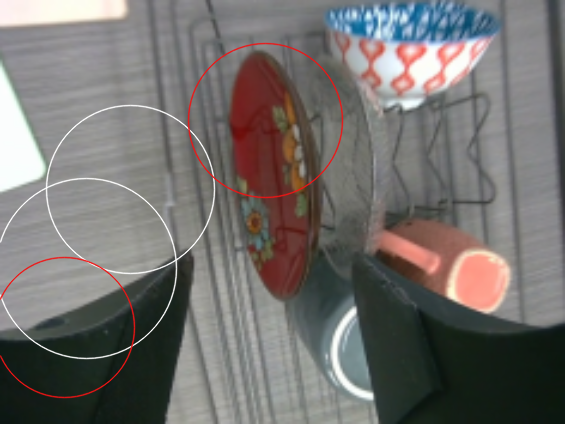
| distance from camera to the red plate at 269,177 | 237 mm |
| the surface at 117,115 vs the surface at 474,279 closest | the surface at 474,279 |
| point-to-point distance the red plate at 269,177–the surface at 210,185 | 90 mm |
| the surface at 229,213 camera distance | 313 mm |
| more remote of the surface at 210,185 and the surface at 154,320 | the surface at 210,185 |
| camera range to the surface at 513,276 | 357 mm |
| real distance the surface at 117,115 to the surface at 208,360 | 234 mm |
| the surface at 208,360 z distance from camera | 322 mm |
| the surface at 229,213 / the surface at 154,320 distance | 219 mm |
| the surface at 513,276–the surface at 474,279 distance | 172 mm |
